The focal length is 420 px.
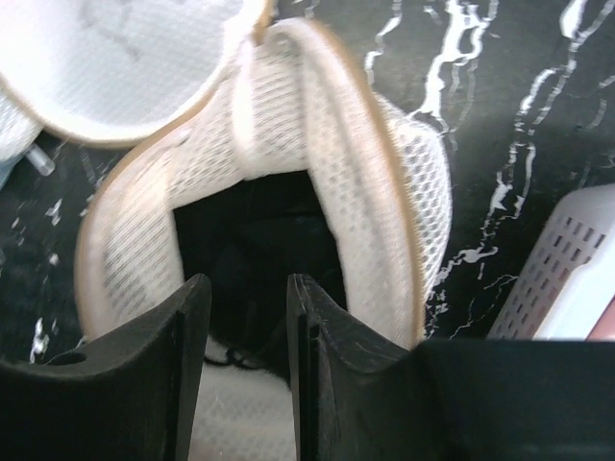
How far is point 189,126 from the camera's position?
0.177 m

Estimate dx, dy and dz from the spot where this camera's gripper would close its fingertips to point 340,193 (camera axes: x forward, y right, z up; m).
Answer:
(0.010, 0.034, 0.032)

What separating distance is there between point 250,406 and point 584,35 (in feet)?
0.842

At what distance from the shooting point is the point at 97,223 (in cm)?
16.4

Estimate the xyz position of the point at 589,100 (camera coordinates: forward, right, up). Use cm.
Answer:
(24.1, 15.3, 7.1)

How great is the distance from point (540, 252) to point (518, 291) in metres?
0.026

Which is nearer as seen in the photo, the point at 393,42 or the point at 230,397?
the point at 230,397

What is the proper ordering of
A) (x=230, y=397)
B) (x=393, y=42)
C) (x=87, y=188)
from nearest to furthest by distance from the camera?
(x=230, y=397), (x=393, y=42), (x=87, y=188)

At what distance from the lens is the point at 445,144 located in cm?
24.8

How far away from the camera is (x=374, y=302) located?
0.507 feet

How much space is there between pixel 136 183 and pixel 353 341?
0.403 ft

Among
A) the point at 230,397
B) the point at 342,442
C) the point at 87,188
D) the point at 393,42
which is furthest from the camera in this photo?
the point at 87,188

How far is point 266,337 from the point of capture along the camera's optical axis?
216 mm

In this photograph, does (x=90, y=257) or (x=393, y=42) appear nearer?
(x=90, y=257)

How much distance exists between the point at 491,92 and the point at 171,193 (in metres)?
0.183

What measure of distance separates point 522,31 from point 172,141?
192mm

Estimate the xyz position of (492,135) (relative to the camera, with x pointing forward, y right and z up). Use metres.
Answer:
(0.247, 0.104, 0.054)

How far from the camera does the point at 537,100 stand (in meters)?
0.241

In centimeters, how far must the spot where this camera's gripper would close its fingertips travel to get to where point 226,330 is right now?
8.1

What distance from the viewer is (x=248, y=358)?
21.6 cm

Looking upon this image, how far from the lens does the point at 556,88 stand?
0.784ft

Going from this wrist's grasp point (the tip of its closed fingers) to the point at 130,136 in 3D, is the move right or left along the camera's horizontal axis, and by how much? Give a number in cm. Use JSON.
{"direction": "left", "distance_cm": 7.5}

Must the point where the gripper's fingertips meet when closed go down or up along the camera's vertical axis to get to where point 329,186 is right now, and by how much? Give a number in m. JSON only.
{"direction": "up", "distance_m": 0.035}

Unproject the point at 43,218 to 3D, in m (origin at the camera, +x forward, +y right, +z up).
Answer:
(0.261, -0.176, 0.008)

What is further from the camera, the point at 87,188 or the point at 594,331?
the point at 87,188

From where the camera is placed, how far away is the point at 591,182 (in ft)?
0.834

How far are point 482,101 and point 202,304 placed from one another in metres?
0.195
